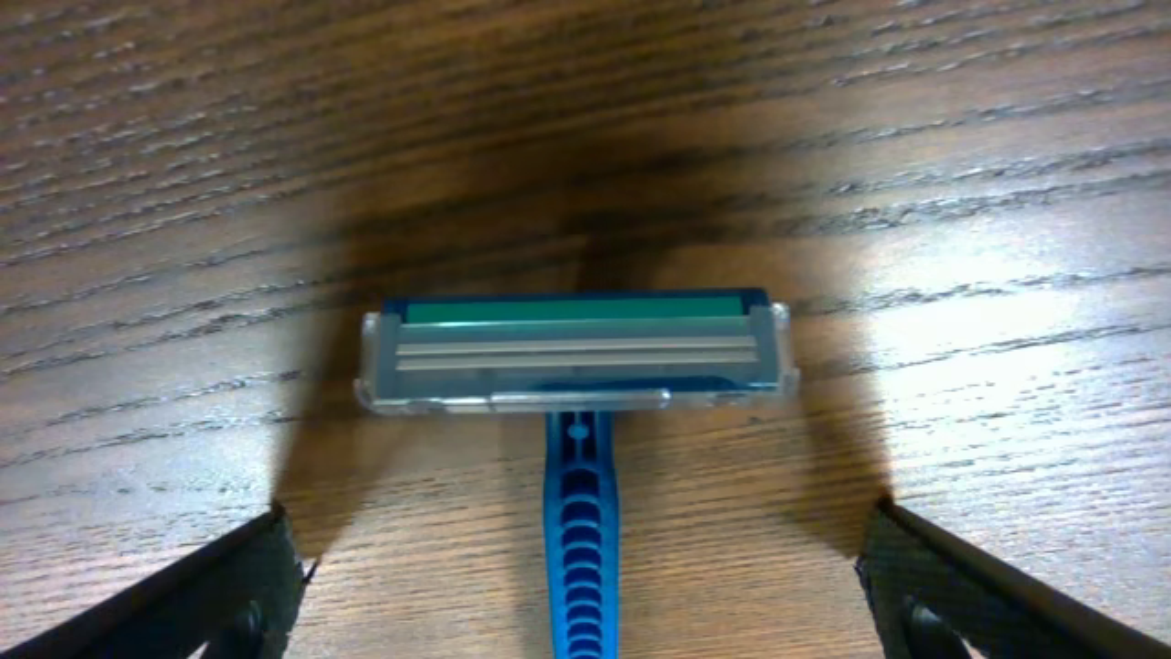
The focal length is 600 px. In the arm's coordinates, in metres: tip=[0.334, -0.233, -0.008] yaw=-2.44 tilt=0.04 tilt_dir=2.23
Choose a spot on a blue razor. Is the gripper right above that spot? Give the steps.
Blue razor: at (575, 357)
Spot straight below the gripper: (581, 541)
Gap right in the picture ≈ -0.001 m
Gap up in the picture ≈ 0.044 m
Picture right, in the arm's axes = (cos(yaw), sin(yaw)) = (cos(-2.44), sin(-2.44)) = (-0.764, -0.645)
Picture up, in the arm's axes = (-sin(yaw), cos(yaw)) = (0.645, -0.764)
Move = gap right × picture right + gap up × picture up = -0.001 × (-0.764, -0.645) + 0.044 × (0.645, -0.764) = (0.029, -0.033) m
New position = tip + move = (0.334, -0.233) + (0.029, -0.033) = (0.363, -0.266) m
Distance to move = √(0.029² + (-0.033)²) = 0.044 m
Lined up (within 0.02 m)? 0.044 ≥ 0.02, so no
